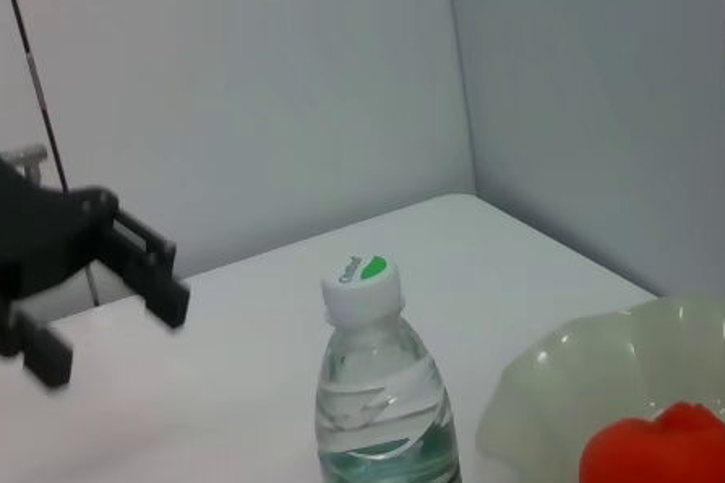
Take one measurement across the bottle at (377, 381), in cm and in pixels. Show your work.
Physical size ≈ 5.2 cm
Endpoints: (316, 389), (440, 373)
Size in pixels = √((440 - 316)² + (389 - 373)²) = 125 px
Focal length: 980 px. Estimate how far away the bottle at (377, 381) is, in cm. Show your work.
Depth = focal length · physical size / size in pixels = 980 · 5.2 / 125 = 40.8 cm
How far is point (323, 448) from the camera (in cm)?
41.1
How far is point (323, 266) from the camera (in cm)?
83.1
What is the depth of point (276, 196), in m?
0.889
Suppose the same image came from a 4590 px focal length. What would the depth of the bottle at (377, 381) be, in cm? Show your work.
Depth = focal length · physical size / size in pixels = 4590 · 5.2 / 125 = 190.9 cm
